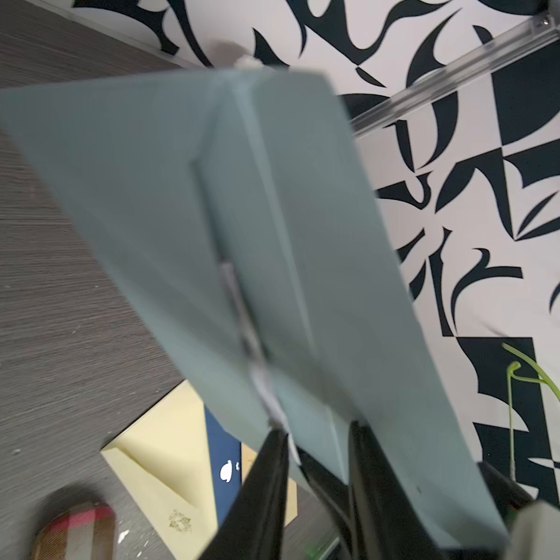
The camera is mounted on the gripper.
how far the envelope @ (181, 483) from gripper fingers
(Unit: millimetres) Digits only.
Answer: 355
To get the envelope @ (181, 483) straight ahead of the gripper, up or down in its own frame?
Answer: down
